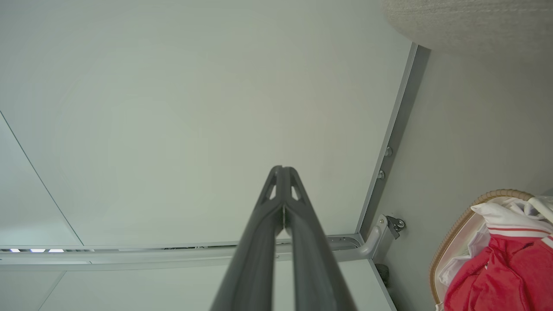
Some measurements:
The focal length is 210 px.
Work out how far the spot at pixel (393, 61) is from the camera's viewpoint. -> 583 millimetres.
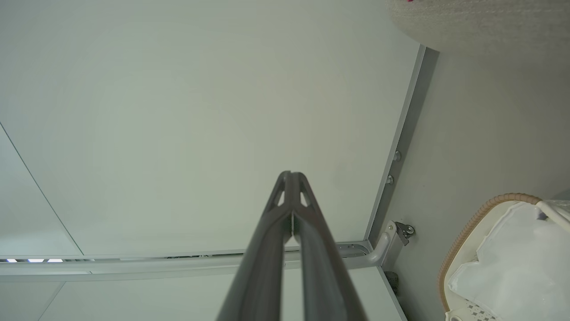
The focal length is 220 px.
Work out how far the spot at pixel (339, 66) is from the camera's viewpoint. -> 581 millimetres.
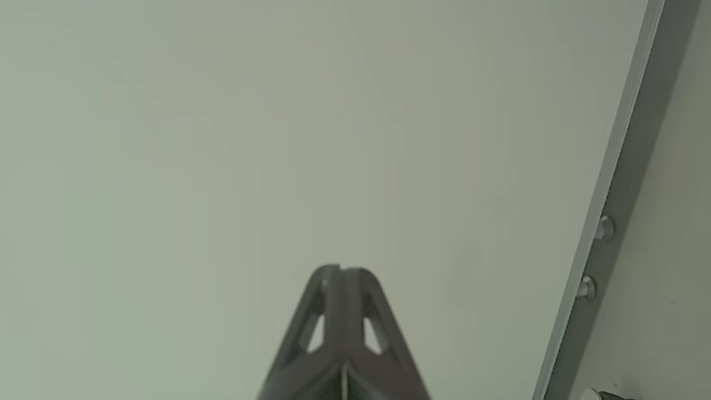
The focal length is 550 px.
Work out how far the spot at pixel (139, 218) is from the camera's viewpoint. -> 655 millimetres.
